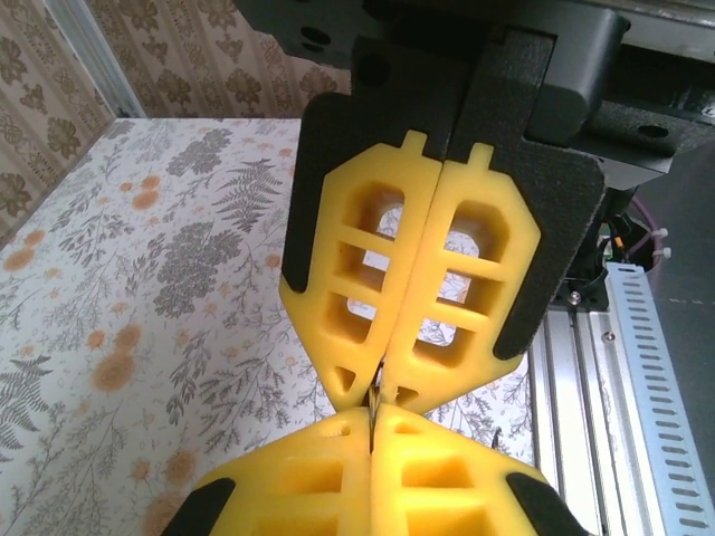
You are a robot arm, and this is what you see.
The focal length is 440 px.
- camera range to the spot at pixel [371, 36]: 8 centimetres
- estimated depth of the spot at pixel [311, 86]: 76 centimetres
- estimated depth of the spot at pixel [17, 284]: 56 centimetres
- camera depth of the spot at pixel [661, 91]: 8 centimetres
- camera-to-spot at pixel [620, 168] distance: 11 centimetres
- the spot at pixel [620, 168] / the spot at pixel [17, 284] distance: 69 centimetres
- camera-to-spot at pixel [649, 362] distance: 42 centimetres
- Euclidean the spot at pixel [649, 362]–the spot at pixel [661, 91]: 42 centimetres
